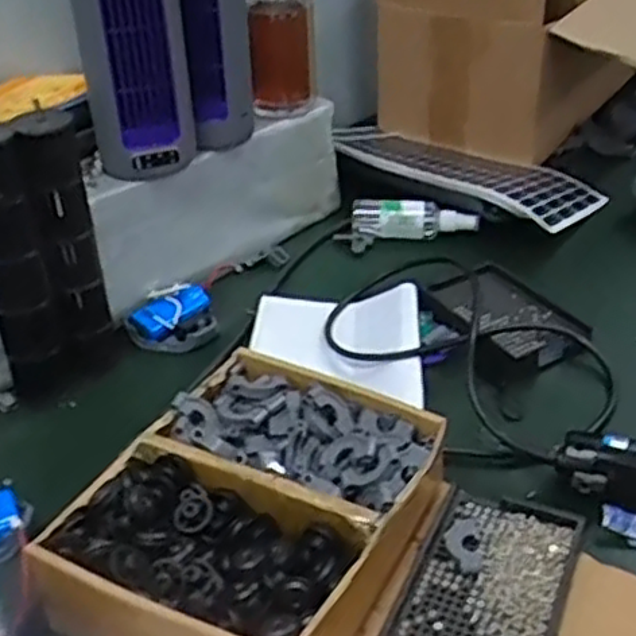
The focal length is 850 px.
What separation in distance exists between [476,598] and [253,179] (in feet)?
1.571

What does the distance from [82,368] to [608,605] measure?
45.7 cm

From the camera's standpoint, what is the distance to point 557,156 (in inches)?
44.83

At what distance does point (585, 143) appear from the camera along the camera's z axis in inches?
44.80

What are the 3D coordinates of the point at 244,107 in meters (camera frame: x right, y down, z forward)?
(-0.070, -0.200, 0.805)

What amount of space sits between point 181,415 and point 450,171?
49.0 cm

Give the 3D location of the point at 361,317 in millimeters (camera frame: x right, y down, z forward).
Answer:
(40, -1, 769)

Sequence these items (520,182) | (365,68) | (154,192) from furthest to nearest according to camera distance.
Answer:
(365,68) → (520,182) → (154,192)

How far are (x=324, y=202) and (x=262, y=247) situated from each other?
11.0 cm

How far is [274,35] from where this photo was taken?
2.744 ft

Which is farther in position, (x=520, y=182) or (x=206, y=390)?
(x=520, y=182)

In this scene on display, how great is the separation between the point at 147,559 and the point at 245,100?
0.470 meters

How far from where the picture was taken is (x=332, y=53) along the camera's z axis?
1.149 metres

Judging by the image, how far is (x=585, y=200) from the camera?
0.976m

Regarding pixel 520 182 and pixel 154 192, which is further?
pixel 520 182

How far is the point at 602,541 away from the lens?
0.558 m

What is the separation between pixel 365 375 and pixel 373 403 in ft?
0.449

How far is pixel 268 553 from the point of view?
512 mm

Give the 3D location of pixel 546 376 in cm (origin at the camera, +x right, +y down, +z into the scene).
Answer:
(19.1, 4.9, 70.5)

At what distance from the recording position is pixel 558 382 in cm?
70.3

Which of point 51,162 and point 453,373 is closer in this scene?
point 51,162

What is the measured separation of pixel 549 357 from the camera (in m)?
0.723

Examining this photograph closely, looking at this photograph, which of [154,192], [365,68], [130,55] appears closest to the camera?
[130,55]
